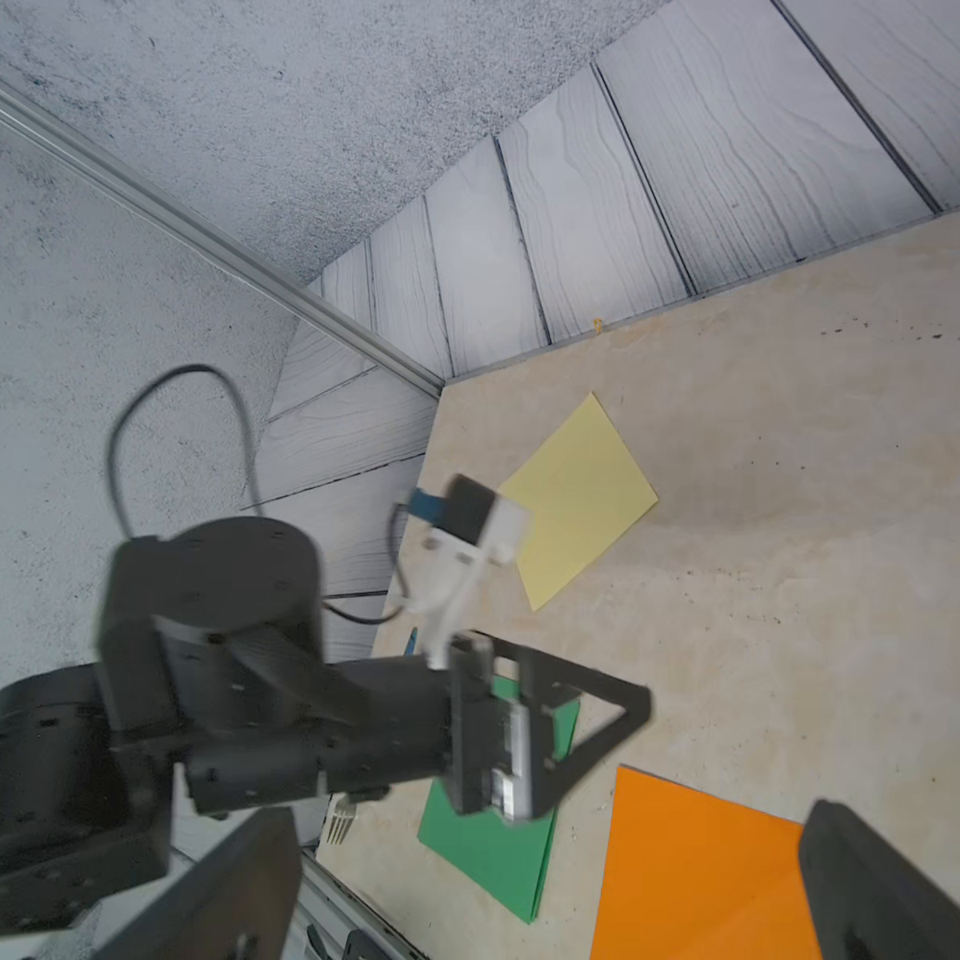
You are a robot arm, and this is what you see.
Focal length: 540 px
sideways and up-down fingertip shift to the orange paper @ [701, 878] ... 11.1 cm to the right, 33.6 cm down.
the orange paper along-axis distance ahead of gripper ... 19.0 cm.
